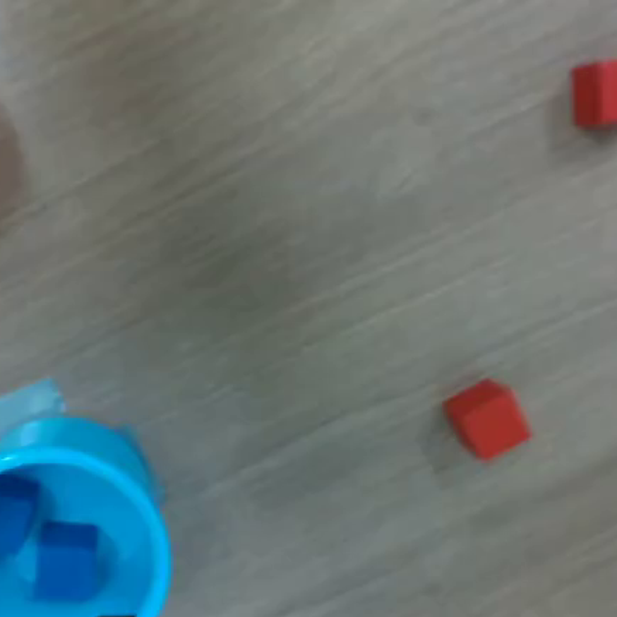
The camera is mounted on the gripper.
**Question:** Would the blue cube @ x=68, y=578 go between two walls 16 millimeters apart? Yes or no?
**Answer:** No

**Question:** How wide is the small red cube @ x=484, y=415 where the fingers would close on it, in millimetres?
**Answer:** Roughly 30 millimeters.

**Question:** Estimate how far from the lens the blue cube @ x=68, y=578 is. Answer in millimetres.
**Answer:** The camera is 389 millimeters from the blue cube @ x=68, y=578.

